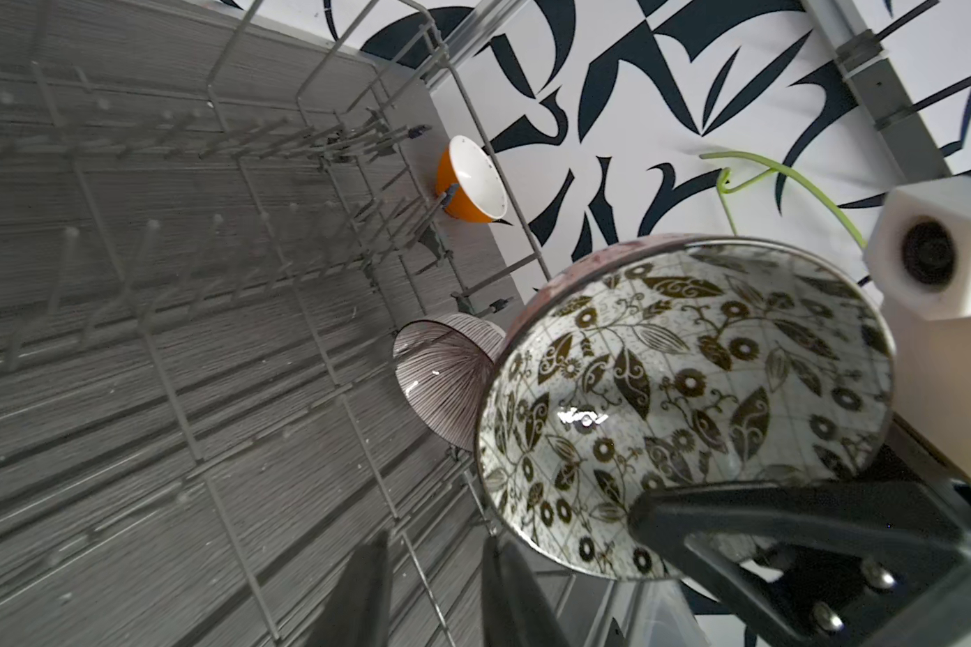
Straight-line distance, gripper fingertips to the rack at 329,233?
0.388 m
